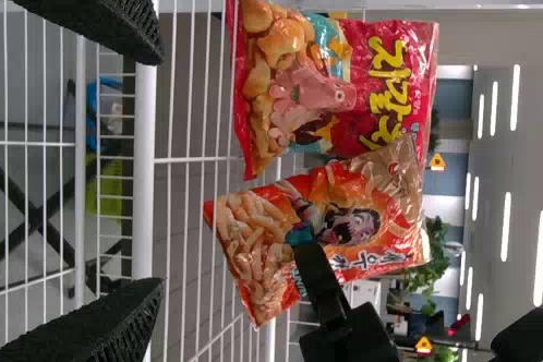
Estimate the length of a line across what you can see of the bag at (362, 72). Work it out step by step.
Actual span ≈ 21.0 cm
Endpoints: (234, 82), (436, 67)
Apparent span = √((436 - 234)² + (82 - 67)²) = 203 px
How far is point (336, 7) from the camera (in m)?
0.466
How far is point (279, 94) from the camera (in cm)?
38.3
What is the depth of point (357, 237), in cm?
41.8
